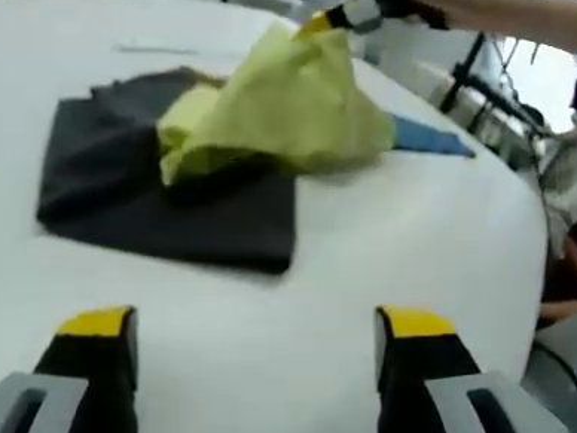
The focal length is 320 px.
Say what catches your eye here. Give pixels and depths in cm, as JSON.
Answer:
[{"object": "yellow shirt", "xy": [278, 110], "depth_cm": 23.5}, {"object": "dark grey template", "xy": [152, 192], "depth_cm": 18.9}]

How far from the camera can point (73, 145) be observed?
0.592 feet

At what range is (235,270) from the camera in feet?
0.579

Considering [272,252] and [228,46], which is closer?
[272,252]

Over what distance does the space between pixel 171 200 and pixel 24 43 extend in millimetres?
379

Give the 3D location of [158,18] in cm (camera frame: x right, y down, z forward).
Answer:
(-26.7, -41.2, 52.8)

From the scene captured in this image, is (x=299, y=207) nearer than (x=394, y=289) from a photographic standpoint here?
No

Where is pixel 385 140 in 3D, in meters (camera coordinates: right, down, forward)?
(0.113, -0.084, 0.344)

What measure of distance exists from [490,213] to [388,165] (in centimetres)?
17.9

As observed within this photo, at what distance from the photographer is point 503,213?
405 mm

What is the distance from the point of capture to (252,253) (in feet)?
0.586

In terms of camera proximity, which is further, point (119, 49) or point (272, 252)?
point (119, 49)

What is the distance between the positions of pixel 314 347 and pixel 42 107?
28.7cm

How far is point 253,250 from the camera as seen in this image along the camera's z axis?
181mm

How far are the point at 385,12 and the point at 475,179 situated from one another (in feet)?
1.102

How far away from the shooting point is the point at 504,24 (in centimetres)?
22.1

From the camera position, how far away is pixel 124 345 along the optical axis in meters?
0.080

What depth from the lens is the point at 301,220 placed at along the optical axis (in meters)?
0.228
